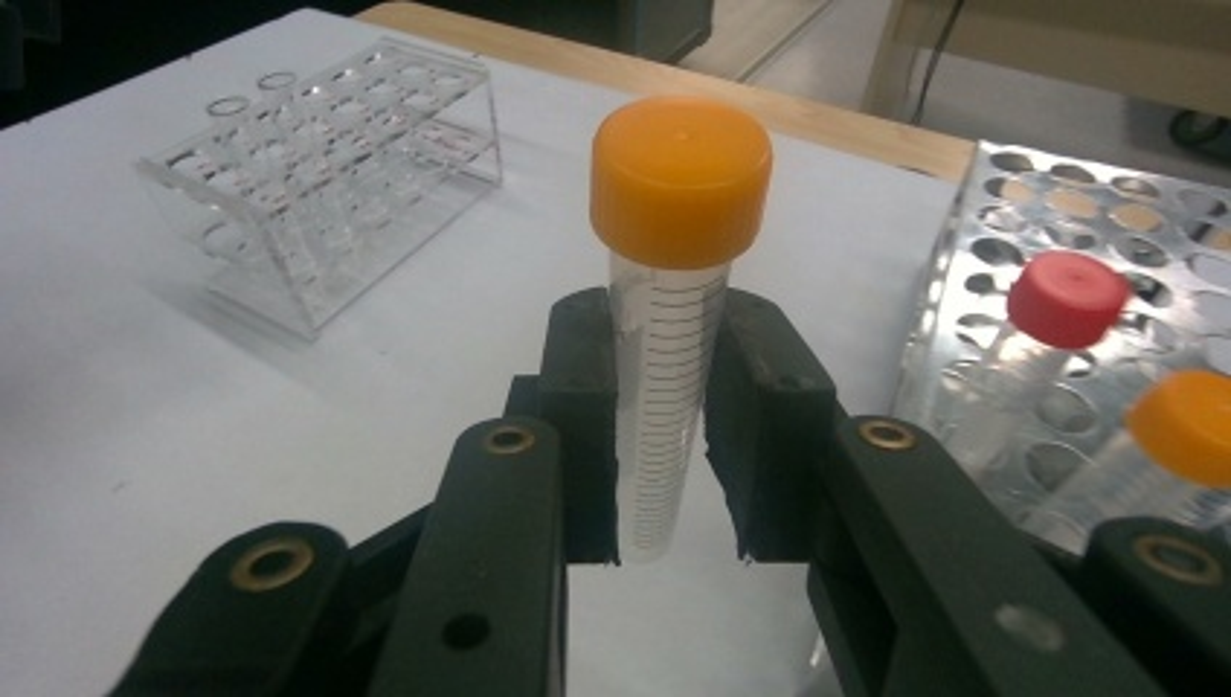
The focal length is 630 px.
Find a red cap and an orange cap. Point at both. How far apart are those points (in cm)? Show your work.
Red cap: pixel (1069, 294), depth: about 12.8 cm
Orange cap: pixel (680, 149), depth: about 6.2 cm
Offset in the image plane: about 8.7 cm
Depth offset = 12.8 - 6.2 = 6.6 cm
Total distance = sqrt(offset in the image plane^2 + depth offset^2) = sqrt(8.7^2 + 6.6^2) = 10.9 cm
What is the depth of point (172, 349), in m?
0.298
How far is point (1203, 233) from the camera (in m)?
0.241
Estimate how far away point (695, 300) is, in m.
0.076
